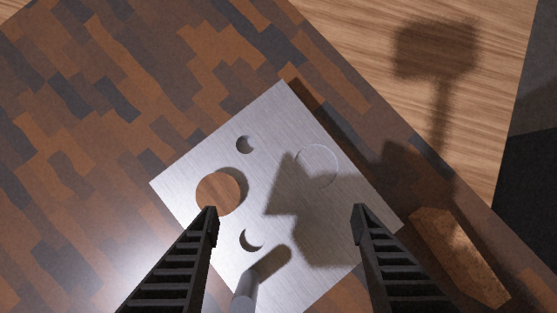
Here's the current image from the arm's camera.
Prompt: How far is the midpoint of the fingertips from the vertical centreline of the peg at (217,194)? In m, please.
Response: 0.048 m

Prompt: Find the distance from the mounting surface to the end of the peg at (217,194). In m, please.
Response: 0.012 m

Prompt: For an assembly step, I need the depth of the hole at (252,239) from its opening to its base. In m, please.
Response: 0.008 m

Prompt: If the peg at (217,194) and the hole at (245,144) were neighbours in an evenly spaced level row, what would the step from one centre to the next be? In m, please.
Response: 0.044 m

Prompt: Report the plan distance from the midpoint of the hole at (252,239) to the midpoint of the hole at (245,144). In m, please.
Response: 0.074 m

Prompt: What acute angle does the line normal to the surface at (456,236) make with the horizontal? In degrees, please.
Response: 90°

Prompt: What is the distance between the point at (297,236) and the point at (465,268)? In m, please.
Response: 0.126 m

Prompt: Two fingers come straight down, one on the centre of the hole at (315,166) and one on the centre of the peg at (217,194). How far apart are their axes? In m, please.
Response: 0.078 m

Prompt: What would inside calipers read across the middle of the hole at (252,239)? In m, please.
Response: 0.020 m

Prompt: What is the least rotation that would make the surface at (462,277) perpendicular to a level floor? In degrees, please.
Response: 0°

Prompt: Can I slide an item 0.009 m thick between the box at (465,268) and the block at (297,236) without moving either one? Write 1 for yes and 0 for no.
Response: 1

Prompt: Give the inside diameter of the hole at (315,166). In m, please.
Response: 0.036 m

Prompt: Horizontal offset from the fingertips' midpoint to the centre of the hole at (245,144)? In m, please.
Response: 0.054 m

